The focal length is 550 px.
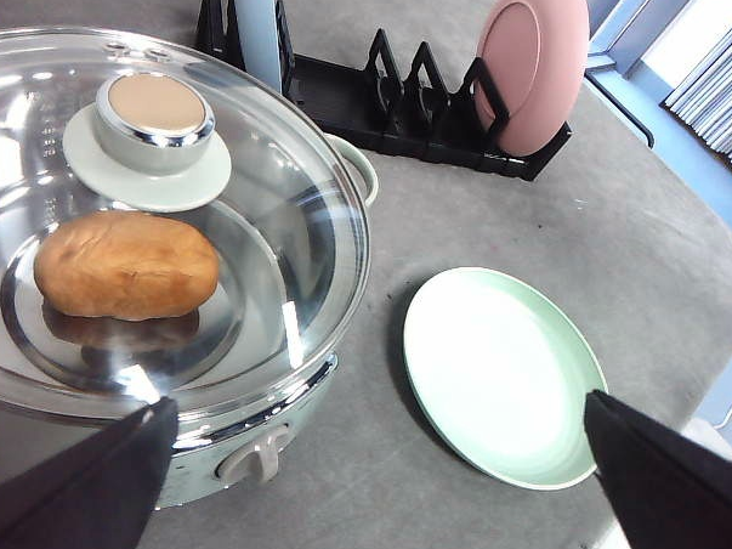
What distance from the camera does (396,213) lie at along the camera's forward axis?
0.561 metres

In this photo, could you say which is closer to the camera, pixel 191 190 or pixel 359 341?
pixel 191 190

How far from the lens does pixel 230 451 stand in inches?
10.24

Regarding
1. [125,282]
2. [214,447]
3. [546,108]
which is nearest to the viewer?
[214,447]

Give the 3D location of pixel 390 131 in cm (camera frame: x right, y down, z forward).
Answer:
(2.6, -15.4, 59.3)

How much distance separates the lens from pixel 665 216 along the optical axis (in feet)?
2.549

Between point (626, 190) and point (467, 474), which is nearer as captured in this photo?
point (467, 474)

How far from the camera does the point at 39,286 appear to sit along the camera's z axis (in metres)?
0.305

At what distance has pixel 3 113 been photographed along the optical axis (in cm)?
30.2

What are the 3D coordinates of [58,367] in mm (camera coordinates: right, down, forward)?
(-172, 52, 319)

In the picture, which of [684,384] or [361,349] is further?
[684,384]

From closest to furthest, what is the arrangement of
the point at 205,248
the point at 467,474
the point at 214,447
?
the point at 214,447 < the point at 205,248 < the point at 467,474

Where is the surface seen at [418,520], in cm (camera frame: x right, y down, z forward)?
(3.6, 17.0, 38.0)

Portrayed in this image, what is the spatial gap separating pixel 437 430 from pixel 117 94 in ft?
0.995

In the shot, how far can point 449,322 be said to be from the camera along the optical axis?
494 millimetres

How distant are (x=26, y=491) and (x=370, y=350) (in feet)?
1.237

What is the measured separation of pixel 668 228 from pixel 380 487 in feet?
1.950

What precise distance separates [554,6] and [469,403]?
38.6 cm

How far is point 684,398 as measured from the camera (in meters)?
0.562

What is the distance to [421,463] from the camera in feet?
1.336

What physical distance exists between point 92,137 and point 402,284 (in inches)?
12.17

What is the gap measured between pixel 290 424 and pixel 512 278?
311mm

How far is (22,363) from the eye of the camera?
1.014 ft
